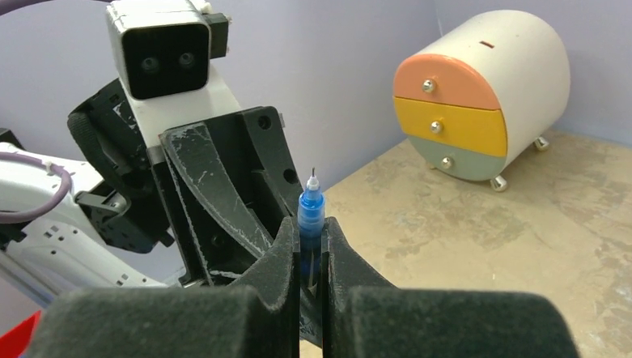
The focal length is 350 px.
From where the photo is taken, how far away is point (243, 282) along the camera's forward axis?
8.1cm

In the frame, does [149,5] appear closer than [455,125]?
Yes

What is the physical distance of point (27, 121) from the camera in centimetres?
58.3

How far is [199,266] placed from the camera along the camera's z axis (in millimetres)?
193

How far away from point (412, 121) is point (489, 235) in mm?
240

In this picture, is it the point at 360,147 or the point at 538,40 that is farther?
the point at 360,147

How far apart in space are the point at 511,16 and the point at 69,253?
28.14 inches

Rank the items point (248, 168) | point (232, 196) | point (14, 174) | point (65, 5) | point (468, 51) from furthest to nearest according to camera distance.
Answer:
1. point (65, 5)
2. point (468, 51)
3. point (14, 174)
4. point (248, 168)
5. point (232, 196)

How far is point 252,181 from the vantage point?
0.618 feet

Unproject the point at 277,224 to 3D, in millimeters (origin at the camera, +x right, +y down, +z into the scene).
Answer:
(-19, 23, 177)

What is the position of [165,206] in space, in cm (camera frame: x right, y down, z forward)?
(-8.1, 1.5, 18.7)

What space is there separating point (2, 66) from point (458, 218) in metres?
0.78

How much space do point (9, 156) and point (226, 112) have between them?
31.2cm

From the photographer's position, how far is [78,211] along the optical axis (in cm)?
30.4

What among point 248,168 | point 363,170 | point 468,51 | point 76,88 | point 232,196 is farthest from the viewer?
point 363,170

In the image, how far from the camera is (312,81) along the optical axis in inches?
29.94

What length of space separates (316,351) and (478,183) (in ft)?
1.33

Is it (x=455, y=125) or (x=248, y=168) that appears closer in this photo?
(x=248, y=168)

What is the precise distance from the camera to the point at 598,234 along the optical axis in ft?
1.53

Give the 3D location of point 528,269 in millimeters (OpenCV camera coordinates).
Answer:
(289, 123, 470)

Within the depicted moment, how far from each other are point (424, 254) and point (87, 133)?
490 millimetres

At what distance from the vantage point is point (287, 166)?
0.19m

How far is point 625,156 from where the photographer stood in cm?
54.9
